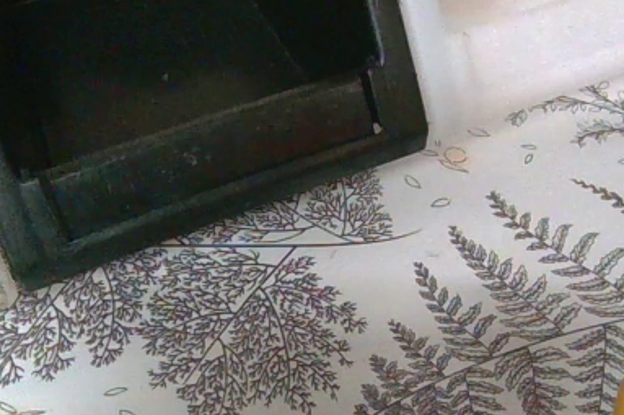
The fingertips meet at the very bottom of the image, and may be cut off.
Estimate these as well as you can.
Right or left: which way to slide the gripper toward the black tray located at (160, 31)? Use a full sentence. For alignment with the black tray located at (160, 31), the direction of travel is left.
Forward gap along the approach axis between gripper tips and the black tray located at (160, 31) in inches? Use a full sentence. In the gripper's forward direction, the gap from the tips to the black tray located at (160, 31) measures 7.7 inches.
